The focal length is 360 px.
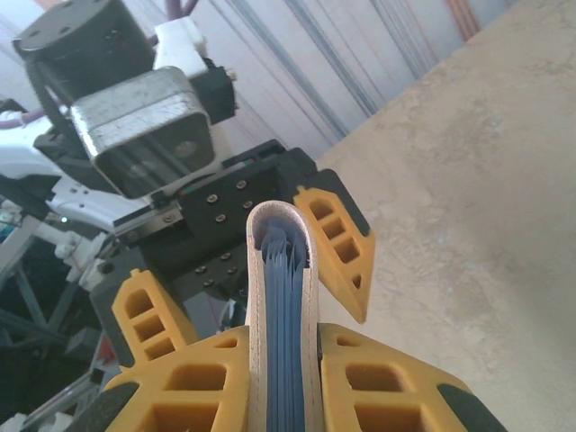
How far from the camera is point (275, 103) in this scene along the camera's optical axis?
69.6cm

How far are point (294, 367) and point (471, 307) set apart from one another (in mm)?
326

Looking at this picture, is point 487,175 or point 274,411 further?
point 487,175

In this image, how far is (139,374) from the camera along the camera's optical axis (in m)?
0.066

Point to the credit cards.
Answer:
[286,360]

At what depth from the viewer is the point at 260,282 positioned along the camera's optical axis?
0.274 ft

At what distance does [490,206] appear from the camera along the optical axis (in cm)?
39.1

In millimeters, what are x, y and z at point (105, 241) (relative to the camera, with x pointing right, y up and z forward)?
(-629, -97, 1231)

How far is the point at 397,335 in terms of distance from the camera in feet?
1.227

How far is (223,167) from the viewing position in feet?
0.614

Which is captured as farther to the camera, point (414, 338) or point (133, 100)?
point (414, 338)

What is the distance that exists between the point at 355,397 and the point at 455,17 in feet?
2.496

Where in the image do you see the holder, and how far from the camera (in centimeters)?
(255, 297), 8.2 centimeters

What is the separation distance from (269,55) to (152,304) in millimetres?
588

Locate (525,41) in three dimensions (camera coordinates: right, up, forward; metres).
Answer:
(0.349, 0.251, 0.512)

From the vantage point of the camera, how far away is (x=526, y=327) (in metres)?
0.300

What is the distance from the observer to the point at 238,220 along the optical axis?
190 millimetres

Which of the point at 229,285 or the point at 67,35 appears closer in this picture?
the point at 67,35

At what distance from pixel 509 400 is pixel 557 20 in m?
0.515
